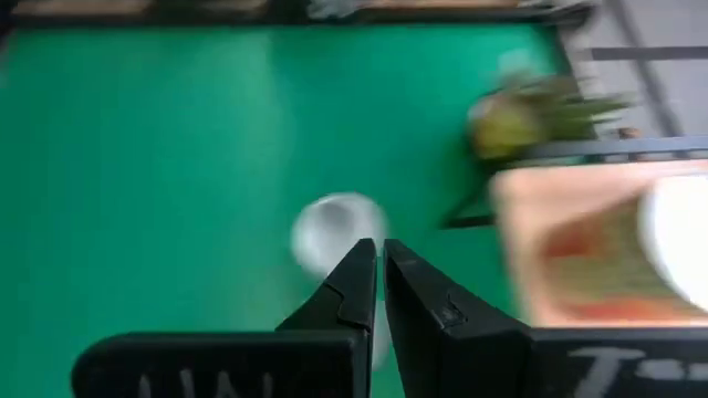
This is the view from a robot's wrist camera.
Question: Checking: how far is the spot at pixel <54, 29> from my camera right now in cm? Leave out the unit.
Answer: 47.5

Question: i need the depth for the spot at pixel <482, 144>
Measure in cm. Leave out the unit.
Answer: 37.7

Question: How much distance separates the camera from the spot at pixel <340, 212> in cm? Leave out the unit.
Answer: 31.2

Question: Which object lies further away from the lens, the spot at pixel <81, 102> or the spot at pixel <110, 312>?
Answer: spot at pixel <81, 102>

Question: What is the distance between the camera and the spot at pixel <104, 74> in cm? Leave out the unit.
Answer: 45.8

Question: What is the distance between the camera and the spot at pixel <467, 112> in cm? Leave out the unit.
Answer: 46.3

